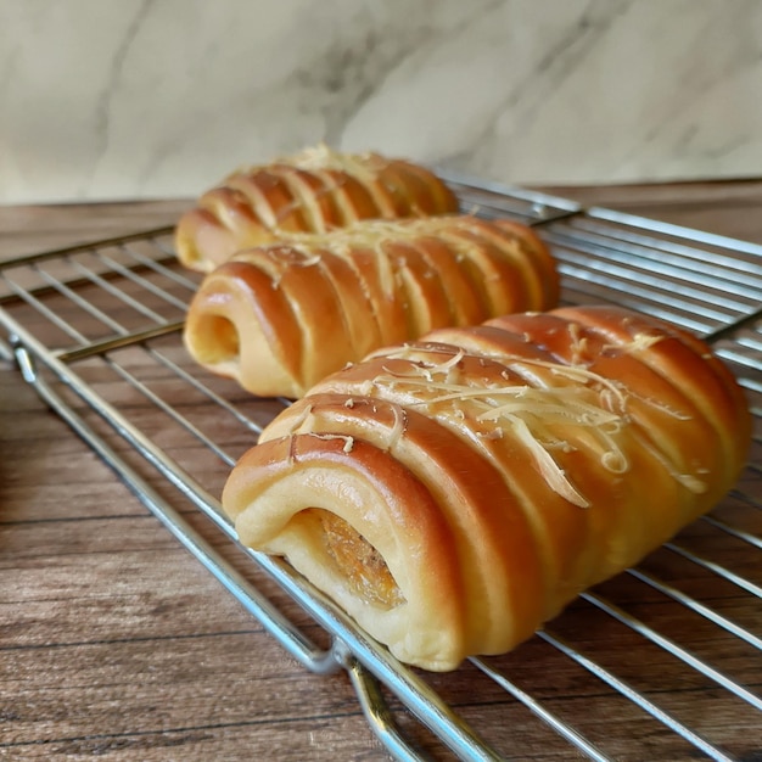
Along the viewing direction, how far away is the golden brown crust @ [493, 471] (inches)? 10.3 inches
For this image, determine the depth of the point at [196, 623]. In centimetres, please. 29.1 centimetres
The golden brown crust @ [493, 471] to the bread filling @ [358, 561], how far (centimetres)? 3.7 centimetres
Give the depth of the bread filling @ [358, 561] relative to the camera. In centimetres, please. 27.6 centimetres
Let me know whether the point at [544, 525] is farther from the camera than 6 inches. Yes
